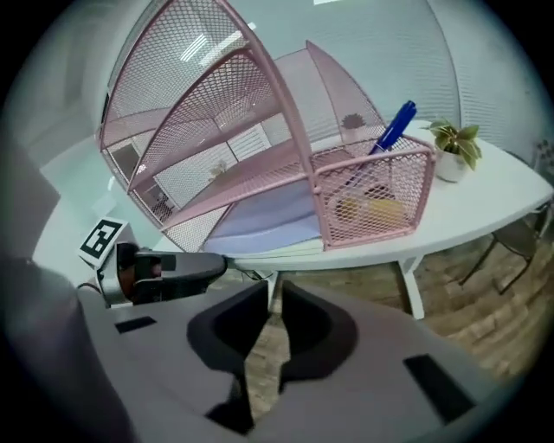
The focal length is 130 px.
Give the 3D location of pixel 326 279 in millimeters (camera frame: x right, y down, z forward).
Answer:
(347, 428, 840)

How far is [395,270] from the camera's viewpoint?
2.142ft

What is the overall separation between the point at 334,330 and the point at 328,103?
2.421 ft

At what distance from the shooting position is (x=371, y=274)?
718mm

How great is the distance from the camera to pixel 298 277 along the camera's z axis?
949 mm

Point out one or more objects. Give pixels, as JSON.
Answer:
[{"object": "blue pen", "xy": [394, 128]}, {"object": "potted plant", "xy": [452, 147]}]

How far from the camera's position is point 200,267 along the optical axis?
0.120 meters

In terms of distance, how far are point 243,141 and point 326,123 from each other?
0.434m

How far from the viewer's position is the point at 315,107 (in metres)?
0.480

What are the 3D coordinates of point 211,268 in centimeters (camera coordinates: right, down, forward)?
(-7.2, 5.4, 12.9)

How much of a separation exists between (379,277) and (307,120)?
1.005m

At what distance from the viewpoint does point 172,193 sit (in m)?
1.014

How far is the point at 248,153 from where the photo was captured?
2.223 ft

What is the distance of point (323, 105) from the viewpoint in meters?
0.465
